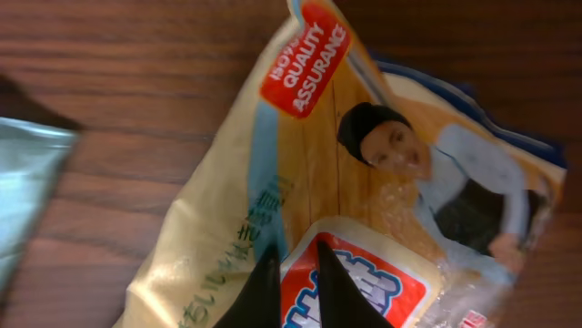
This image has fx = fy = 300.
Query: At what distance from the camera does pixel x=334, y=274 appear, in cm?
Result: 7.3 centimeters.
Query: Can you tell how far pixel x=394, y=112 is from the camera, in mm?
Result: 113 millimeters.
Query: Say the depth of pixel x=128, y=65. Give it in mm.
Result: 116 millimeters.
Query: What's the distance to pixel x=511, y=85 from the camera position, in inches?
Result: 4.8 inches.
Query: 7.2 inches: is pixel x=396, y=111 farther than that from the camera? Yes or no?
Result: No.
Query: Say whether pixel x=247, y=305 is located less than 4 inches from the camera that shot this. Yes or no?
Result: Yes.
